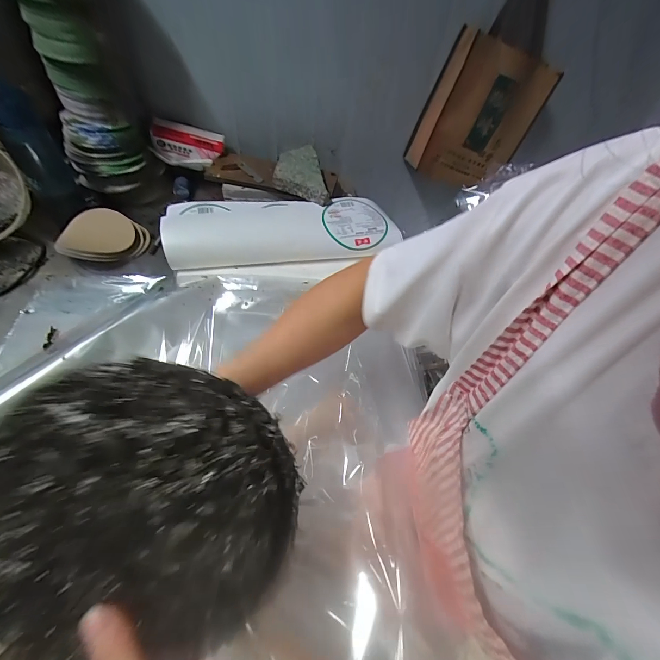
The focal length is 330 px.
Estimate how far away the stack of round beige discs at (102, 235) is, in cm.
66.4
